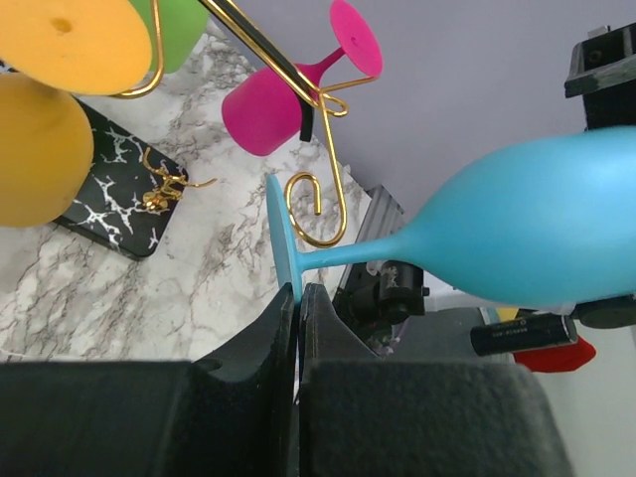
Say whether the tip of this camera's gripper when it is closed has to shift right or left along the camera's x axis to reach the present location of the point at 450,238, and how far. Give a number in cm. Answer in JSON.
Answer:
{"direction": "right", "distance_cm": 5.9}

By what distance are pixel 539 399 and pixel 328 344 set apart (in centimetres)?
5.8

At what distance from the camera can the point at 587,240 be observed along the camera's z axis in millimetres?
146

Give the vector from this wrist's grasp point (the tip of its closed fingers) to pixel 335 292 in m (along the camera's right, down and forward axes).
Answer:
(0.030, 0.064, 0.511)

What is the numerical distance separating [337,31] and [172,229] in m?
0.303

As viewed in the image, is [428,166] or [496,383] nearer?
[496,383]

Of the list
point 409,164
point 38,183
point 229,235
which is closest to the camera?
point 38,183

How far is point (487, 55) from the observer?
0.614m

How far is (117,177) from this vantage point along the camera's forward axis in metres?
0.442

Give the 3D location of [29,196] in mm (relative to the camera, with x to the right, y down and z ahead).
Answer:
(-187, -30, 246)

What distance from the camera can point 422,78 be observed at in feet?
2.200

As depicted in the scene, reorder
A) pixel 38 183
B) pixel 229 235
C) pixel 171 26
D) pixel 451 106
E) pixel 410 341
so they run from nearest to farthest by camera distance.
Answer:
pixel 38 183 → pixel 171 26 → pixel 229 235 → pixel 451 106 → pixel 410 341

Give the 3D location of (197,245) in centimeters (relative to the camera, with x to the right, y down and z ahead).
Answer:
(-16.2, 0.3, 50.6)

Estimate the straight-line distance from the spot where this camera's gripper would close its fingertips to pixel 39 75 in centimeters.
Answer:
14.0

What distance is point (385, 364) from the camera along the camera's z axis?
0.110ft

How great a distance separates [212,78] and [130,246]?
13.18 inches

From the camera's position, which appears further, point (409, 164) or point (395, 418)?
point (409, 164)

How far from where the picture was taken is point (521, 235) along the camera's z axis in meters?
0.147

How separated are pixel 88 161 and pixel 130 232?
6.96 inches

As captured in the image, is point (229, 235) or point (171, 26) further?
point (229, 235)

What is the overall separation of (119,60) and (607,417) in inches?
72.18

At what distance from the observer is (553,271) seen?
148mm

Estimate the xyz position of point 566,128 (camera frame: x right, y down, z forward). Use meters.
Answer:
(0.413, -0.194, 0.649)

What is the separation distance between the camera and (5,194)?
9.37 inches

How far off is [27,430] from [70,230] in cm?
45.0

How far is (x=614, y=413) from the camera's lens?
140.8cm

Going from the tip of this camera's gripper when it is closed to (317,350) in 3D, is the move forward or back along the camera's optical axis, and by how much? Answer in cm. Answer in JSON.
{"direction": "back", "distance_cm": 6.6}
